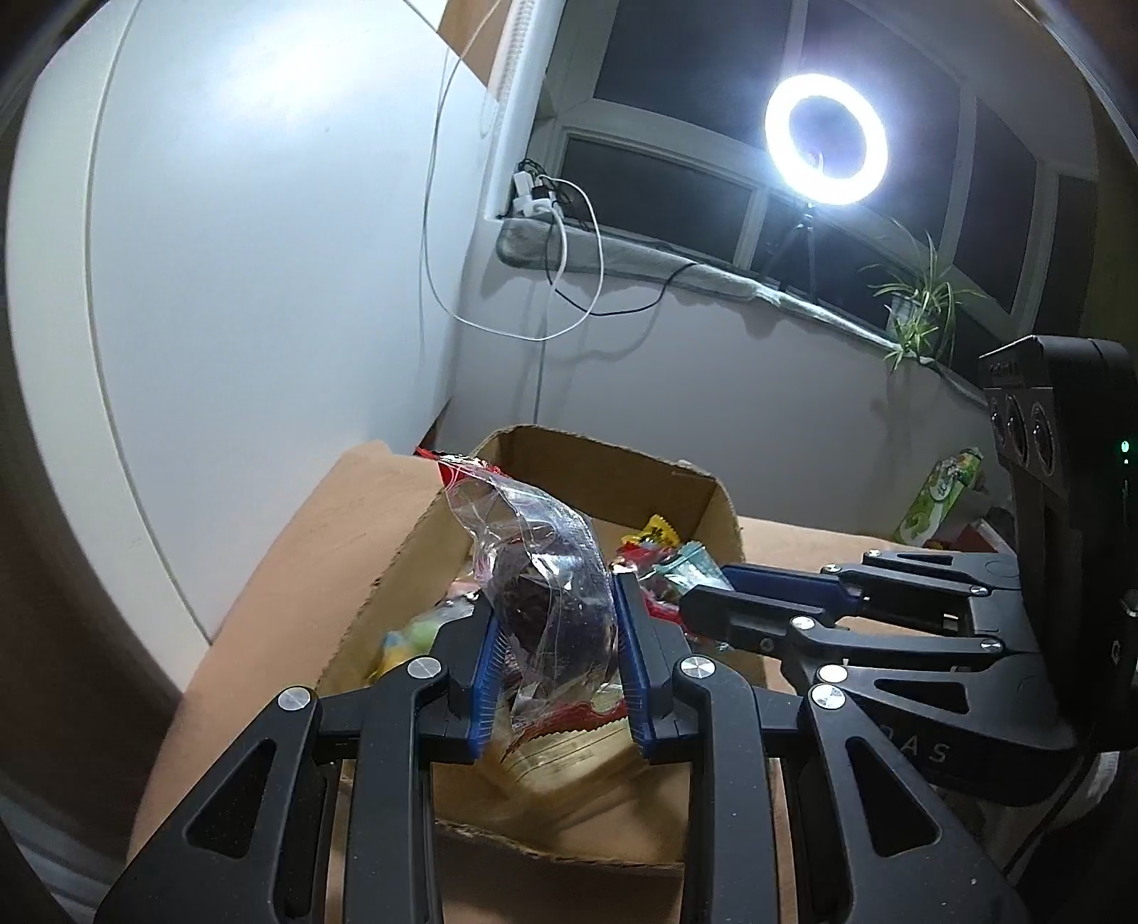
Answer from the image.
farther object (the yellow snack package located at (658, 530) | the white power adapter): white power adapter
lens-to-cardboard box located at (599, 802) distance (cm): 15.3
